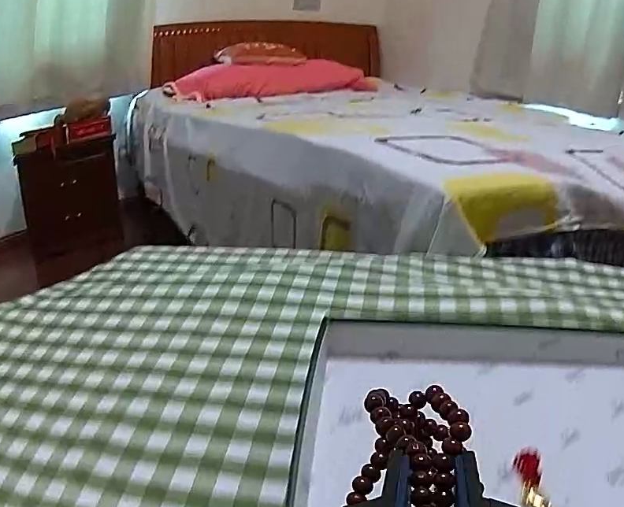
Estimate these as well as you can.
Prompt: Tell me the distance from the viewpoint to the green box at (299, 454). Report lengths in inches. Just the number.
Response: 9.5

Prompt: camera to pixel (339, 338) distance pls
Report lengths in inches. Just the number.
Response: 14.5

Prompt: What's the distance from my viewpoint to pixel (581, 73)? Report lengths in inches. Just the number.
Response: 64.9

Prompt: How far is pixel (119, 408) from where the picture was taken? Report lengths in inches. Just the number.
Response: 13.0

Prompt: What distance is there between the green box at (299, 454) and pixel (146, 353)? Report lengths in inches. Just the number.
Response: 8.0

